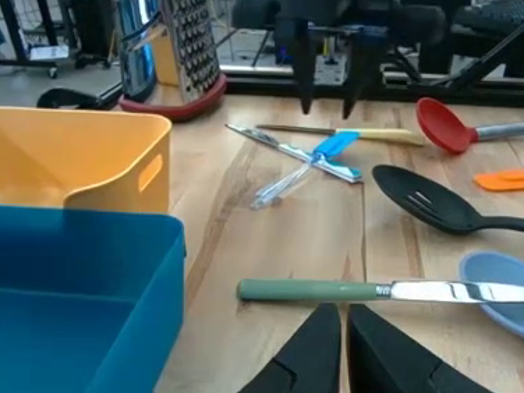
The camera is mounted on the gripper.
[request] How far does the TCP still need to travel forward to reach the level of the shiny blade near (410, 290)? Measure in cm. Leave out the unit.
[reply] 16.6
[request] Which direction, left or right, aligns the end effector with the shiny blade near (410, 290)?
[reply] right
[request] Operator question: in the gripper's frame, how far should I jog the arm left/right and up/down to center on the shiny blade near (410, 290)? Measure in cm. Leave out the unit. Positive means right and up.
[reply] [6.0, -7.2]
